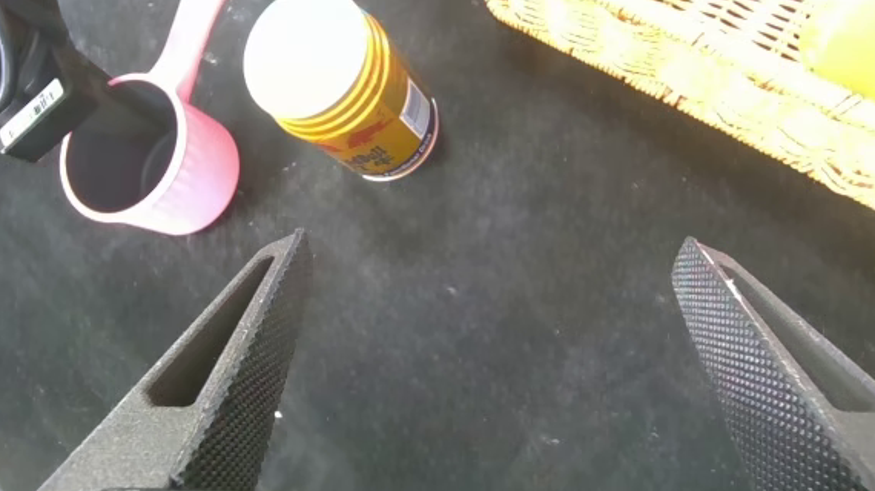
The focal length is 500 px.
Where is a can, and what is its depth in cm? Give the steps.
Position in the image: (338, 88)
Endpoints: (294, 135), (389, 41)
Span in pixels = √((389 - 294)² + (135 - 41)²) = 134 px
Real span ≈ 5.9 cm
Depth = focal length · real span / span in pixels = 500 · 5.9 / 134 = 22.0 cm
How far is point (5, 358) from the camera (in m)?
0.369
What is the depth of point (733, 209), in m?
0.238
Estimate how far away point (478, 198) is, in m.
0.276
